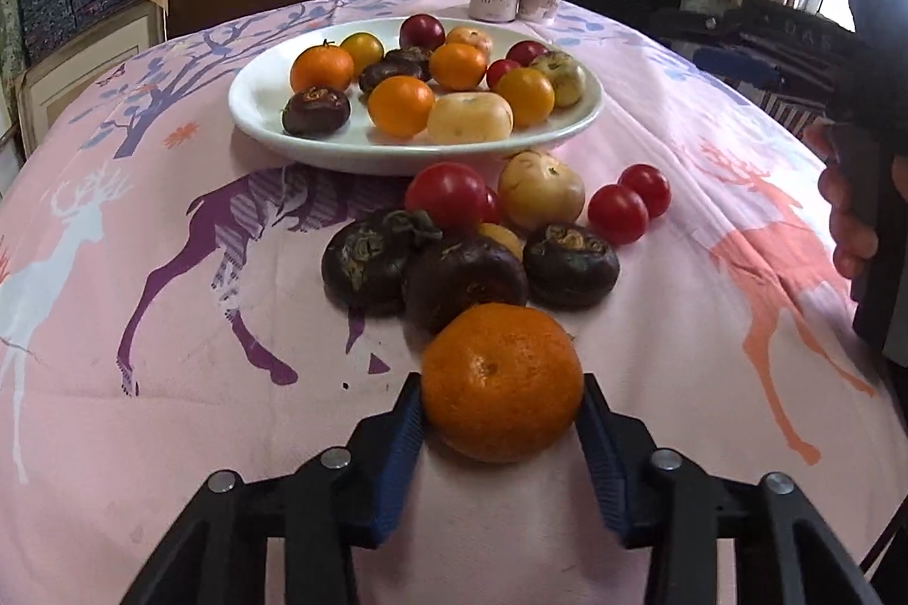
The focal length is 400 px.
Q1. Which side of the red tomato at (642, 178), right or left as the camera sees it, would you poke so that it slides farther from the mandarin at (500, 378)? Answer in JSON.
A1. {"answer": "left"}

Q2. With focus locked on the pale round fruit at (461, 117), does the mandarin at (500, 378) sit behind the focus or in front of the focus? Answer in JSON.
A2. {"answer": "in front of the focus"}

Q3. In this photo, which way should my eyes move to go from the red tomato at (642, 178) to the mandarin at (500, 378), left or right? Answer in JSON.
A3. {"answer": "left"}

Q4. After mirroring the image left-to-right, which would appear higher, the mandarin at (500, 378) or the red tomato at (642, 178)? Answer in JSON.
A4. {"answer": "the red tomato"}

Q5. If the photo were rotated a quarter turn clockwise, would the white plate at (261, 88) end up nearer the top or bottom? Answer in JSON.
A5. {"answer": "top"}

